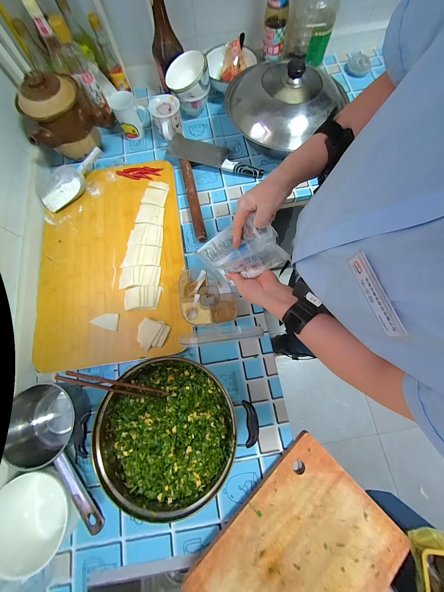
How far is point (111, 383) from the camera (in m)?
0.408
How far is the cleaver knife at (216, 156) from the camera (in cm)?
64.0
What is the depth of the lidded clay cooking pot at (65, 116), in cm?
60.5
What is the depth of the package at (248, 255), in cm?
39.4
